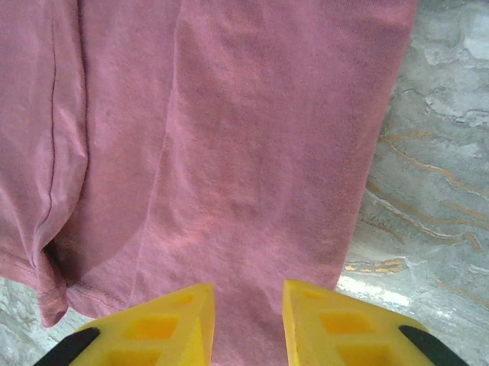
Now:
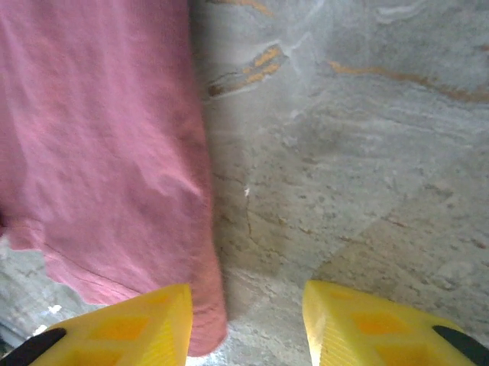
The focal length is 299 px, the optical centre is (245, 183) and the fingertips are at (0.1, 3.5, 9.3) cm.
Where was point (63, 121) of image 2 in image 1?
[200, 243]
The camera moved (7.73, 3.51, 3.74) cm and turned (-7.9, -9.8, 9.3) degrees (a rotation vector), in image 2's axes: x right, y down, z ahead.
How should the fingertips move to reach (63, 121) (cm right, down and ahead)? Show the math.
Match in image 1: (200, 243)
Lens distortion: small
Without the rotation = (200, 243) rotated by (7.9, 9.8, -9.3) degrees = (258, 203)
Disparity in x = 258 - 63 = 195 px
Pixels from centre = 258 - 245 = 13 px
Depth = (focal length · move right - pixels from centre · move ahead) / disparity = (299 · 7.73 - 13 · 3.74) / 195 = (2311.27 - 48.62) / 195 = 2262.65 / 195 = 11.6 cm
Right of the camera = (x - centre x) · depth / focal length = (63 - 245) · 11.6 / 299 = -7.1 cm
Down from the camera = (y - centre y) · depth / focal length = (121 - 183) · 11.6 / 299 = -2.4 cm
From the fingertips = (right, down, depth) - fingertips = (-7.1, -2.4, 11.6) - (0.1, 3.5, 9.3) = (-7.2, -5.9, 2.3) cm
Is that point where the fingertips would close? no
